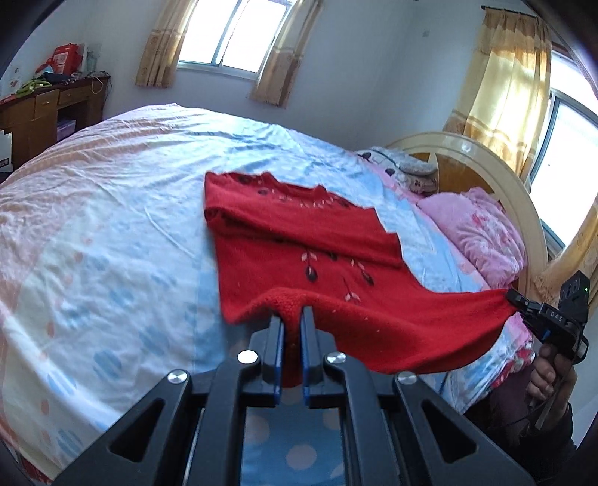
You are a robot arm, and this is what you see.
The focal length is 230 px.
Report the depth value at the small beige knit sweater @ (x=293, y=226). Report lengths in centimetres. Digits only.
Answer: Not in this picture.
